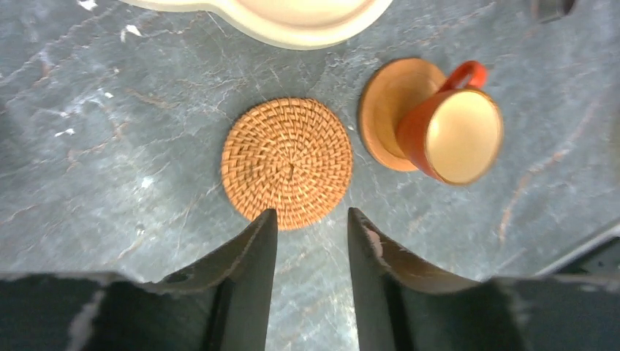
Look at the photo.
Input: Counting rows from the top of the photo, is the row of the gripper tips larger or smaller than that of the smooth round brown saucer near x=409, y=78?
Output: larger
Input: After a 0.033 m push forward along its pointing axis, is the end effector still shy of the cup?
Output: yes
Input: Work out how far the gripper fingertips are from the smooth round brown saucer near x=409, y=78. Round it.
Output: 0.16 m
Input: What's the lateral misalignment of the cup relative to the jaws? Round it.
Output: 0.09 m right
